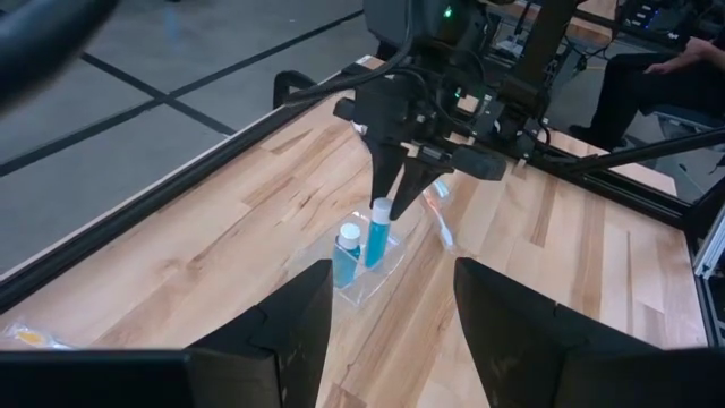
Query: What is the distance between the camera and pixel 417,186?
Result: 36.7 centimetres.
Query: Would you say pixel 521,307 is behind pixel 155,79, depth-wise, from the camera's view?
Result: No.
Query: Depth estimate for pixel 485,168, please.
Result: 30.5 centimetres.
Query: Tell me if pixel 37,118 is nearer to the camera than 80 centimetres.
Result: No.
